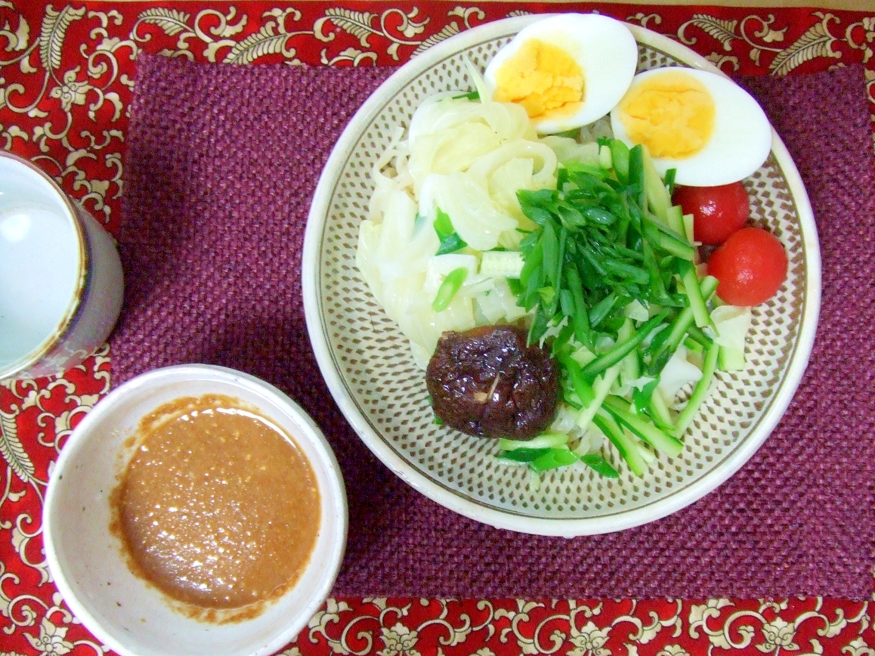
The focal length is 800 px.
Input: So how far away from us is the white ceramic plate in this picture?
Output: 30.7 centimetres from the camera.
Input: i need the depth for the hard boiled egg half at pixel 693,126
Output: Close to 29.6 centimetres.
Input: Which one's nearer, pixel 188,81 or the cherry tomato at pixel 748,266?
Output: Should be the cherry tomato at pixel 748,266.
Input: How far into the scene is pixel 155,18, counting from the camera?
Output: Maybe 34.7 centimetres.
